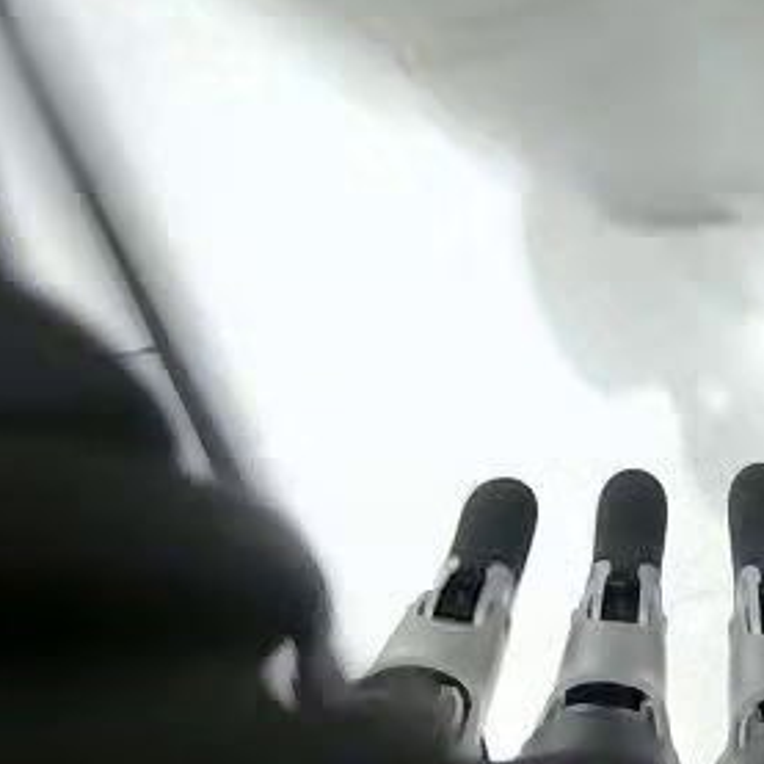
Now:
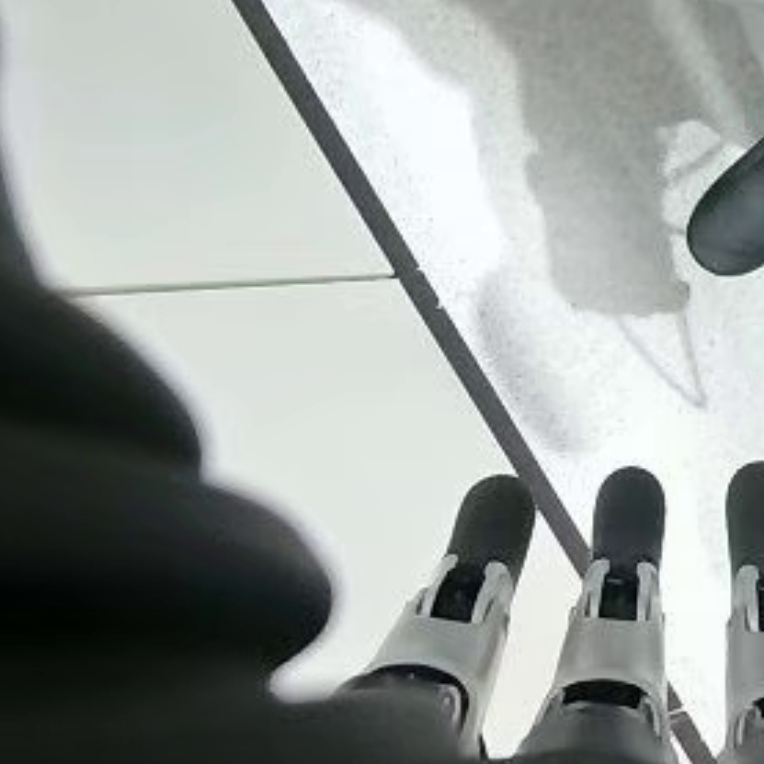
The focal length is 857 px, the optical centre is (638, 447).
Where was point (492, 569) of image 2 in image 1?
on the gripper
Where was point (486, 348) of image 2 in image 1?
[254, 428]
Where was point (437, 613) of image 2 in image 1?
on the gripper
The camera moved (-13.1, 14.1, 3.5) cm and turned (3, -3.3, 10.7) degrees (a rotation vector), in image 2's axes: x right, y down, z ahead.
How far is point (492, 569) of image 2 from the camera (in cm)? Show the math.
Match in image 1: it moves with the camera, so can't triangulate
Depth by eye ≈ 12.5 cm
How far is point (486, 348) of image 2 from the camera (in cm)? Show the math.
Match in image 1: (254, 428)
Lens distortion: small
Corrected for the turn = (254, 428) rotated by (-3, 3.3, -10.7) degrees = (318, 538)
Disparity in y = 538 - 348 = 190 px
Pixels from centre = 538 - 447 = 91 px
Depth = (focal length * move down - pixels from centre * move ahead) / disparity = (857 * 14.1 - 91 * 3.5) / 190 = (12083.7 - 318.5) / 190 = 11765.2 / 190 = 61.9 cm
